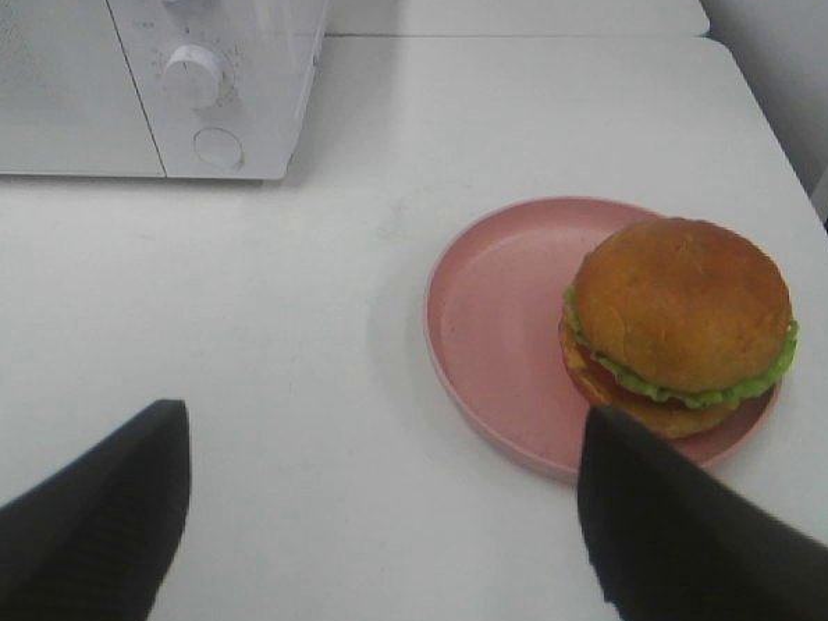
Nudging the burger sideways with fingers on its right side in the camera's view: toward the gripper or away from the gripper?
toward the gripper
Rotating the image by a full turn, which half holds the burger, right or left?
right
